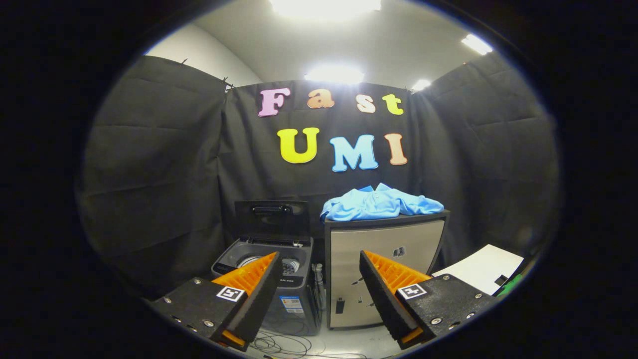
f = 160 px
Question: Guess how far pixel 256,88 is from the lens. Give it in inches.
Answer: Along the camera's viewing axis, pixel 256,88 is 43.2 inches out.

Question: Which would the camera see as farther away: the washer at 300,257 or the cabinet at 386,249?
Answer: Depth comparison of the washer at 300,257 and the cabinet at 386,249: the farther is the washer.

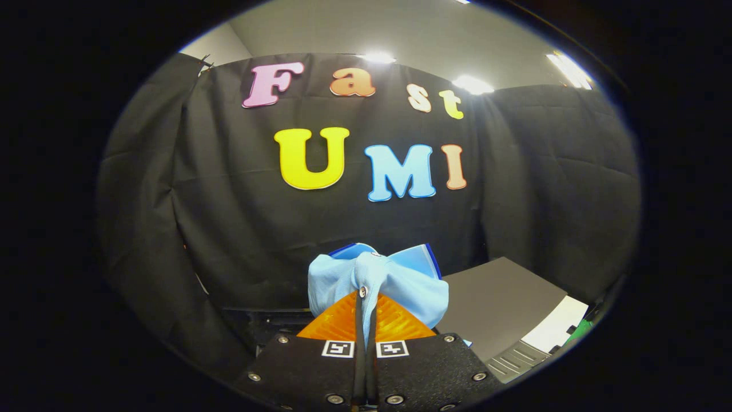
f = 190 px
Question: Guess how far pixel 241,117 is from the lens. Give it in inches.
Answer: Along the camera's viewing axis, pixel 241,117 is 20.8 inches out.

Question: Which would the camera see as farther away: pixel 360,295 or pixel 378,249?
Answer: Depth comparison of pixel 360,295 and pixel 378,249: the farther is pixel 378,249.

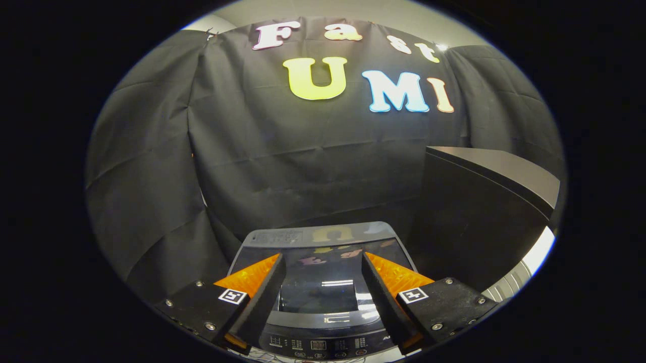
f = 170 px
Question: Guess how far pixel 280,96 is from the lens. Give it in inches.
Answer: Along the camera's viewing axis, pixel 280,96 is 24.8 inches out.

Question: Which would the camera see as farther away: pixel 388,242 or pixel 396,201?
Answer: Depth comparison of pixel 388,242 and pixel 396,201: the farther is pixel 396,201.

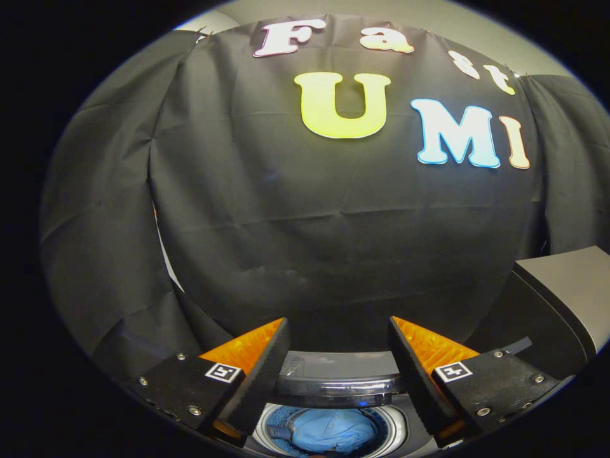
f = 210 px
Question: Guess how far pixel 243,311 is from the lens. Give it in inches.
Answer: Along the camera's viewing axis, pixel 243,311 is 26.9 inches out.

